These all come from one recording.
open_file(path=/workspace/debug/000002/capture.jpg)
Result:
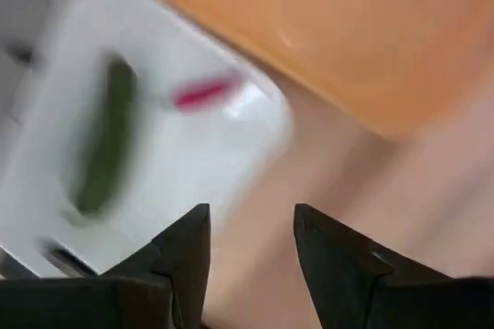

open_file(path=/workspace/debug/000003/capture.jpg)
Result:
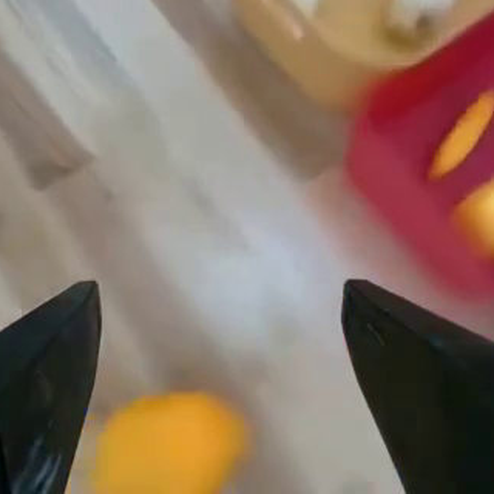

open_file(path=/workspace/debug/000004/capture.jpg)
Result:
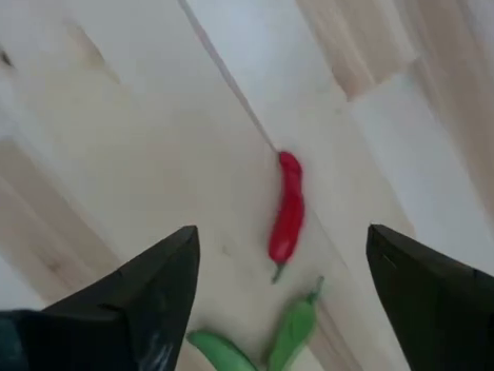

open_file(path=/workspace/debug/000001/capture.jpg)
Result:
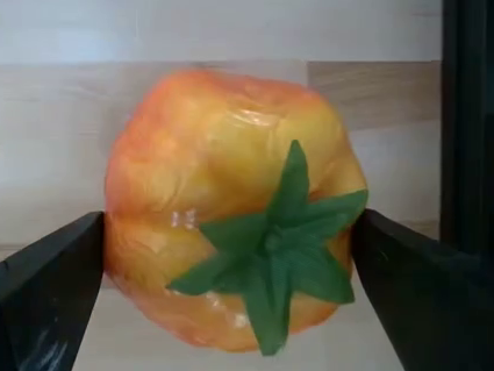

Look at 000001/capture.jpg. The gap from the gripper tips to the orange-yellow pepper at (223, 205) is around 0.019 metres.
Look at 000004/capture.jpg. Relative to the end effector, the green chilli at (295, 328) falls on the right.
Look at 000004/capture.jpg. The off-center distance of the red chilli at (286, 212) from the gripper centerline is 0.006 metres to the right.
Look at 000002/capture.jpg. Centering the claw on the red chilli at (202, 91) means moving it 0.028 metres to the left and 0.032 metres up.
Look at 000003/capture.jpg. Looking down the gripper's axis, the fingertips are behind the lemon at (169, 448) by 0.073 metres.
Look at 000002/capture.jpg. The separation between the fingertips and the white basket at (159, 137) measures 0.159 metres.
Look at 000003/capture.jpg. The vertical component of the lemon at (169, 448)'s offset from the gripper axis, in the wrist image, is 0.115 metres down.
